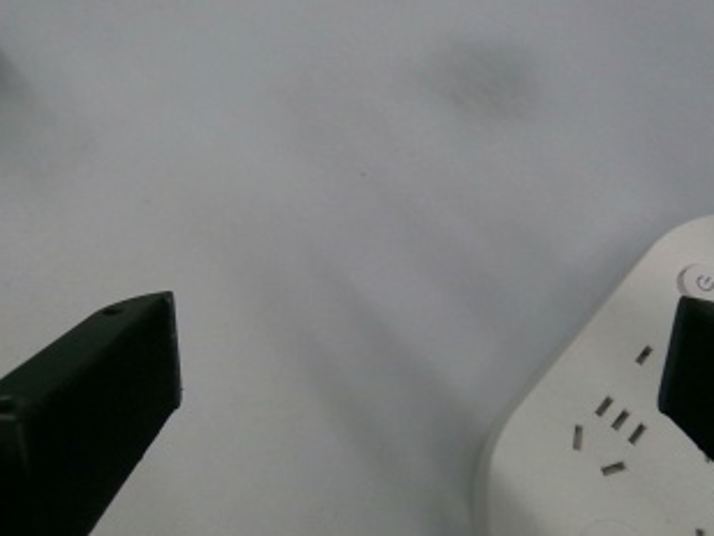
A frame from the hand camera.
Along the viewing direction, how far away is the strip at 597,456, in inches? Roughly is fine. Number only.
6
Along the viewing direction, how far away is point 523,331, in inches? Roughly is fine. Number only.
8
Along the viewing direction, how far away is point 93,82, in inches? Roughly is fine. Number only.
11
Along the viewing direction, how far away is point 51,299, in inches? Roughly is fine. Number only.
9
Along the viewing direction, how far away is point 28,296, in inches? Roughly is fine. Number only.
9
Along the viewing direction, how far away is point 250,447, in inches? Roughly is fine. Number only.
8
